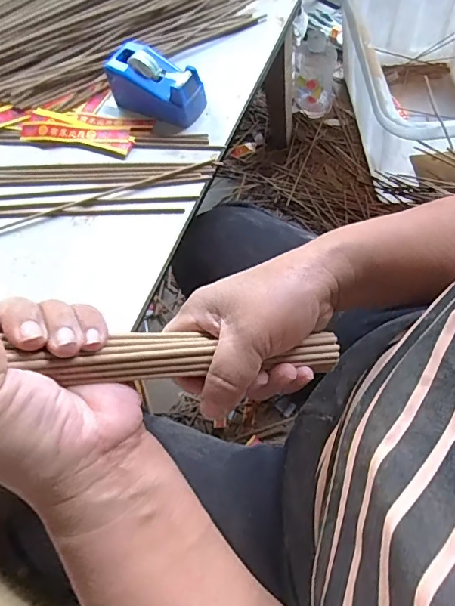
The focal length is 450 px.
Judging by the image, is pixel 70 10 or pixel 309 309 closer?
pixel 309 309

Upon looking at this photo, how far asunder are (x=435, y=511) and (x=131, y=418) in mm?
143

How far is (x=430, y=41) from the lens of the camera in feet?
3.212

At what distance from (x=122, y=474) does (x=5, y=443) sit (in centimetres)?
5.3

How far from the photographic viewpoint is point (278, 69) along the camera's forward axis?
0.776 meters

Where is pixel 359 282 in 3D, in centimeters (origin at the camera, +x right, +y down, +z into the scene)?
(8.2, -1.4, 27.2)

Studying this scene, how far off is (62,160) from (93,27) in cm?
18.6

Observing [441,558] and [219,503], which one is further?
[219,503]

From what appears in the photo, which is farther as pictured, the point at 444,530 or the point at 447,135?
the point at 447,135

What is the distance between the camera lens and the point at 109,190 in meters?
0.475

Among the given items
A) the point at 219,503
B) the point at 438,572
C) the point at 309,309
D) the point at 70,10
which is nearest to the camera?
the point at 438,572

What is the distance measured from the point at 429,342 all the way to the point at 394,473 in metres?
0.064

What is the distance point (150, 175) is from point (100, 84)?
0.465 feet

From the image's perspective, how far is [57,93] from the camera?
0.518 meters

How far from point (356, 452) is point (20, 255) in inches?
14.68

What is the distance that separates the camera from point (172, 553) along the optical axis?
235 millimetres

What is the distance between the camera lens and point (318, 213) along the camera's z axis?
914mm

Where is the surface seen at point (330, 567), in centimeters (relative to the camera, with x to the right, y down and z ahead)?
(4.6, 11.2, 20.6)

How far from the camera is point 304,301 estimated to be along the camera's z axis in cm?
25.0

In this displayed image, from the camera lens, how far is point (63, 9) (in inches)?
21.09

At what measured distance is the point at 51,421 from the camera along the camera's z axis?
217 mm

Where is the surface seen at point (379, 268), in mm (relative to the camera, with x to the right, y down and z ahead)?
(95, -22, 272)

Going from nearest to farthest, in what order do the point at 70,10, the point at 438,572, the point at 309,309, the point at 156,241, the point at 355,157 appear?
the point at 438,572, the point at 309,309, the point at 156,241, the point at 70,10, the point at 355,157
